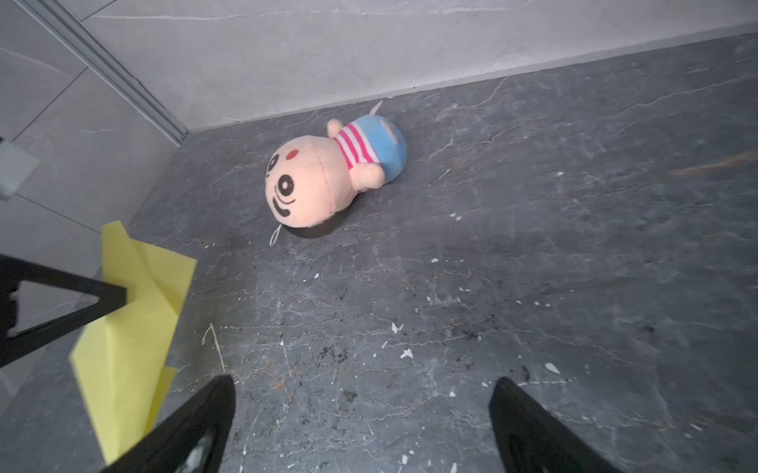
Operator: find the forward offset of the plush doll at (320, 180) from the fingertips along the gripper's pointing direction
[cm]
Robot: 20.8 centimetres.
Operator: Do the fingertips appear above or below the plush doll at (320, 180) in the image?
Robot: Below.
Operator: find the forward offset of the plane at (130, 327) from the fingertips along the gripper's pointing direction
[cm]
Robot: 11.7 centimetres.
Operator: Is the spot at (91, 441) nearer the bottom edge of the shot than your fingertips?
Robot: Yes.
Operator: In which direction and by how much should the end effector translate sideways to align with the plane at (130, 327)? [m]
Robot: Left 0.203 metres.
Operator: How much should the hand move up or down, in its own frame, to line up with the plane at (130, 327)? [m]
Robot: Down 0.086 metres.
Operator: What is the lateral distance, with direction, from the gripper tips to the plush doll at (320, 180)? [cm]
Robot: Left 4.0 centimetres.
